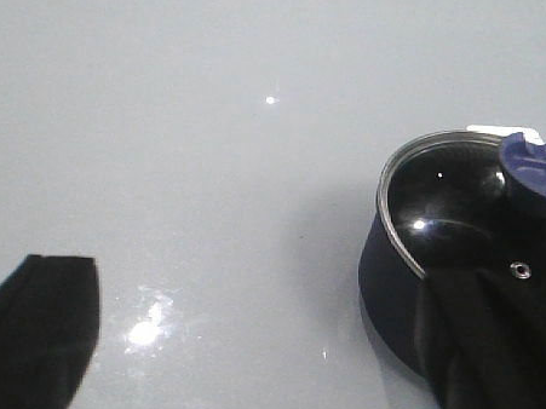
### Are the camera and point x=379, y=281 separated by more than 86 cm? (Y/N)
N

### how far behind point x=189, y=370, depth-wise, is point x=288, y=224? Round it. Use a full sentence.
Along the optical axis, point x=288, y=224 is offset behind point x=189, y=370 by 9 cm.

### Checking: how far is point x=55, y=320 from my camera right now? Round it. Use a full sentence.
Seen from the camera, point x=55, y=320 lies at a depth of 9 cm.

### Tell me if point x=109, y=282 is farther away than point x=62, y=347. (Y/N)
Y

